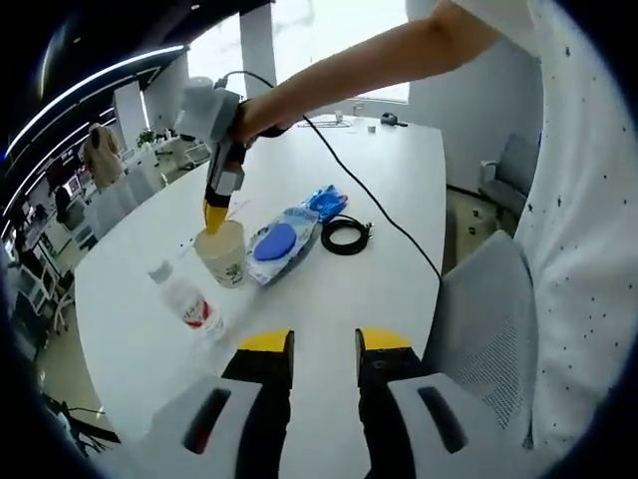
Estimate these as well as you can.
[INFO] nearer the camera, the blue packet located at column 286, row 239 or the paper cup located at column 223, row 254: the paper cup
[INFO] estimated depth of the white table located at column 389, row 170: 75.7 centimetres
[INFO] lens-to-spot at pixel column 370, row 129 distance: 127.7 centimetres
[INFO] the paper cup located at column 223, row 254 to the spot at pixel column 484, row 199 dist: 273.2 centimetres
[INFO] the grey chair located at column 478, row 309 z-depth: 23.9 centimetres
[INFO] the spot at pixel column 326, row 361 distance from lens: 27.4 centimetres
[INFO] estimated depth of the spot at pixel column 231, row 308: 34.6 centimetres
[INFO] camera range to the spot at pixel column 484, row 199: 196.5 centimetres
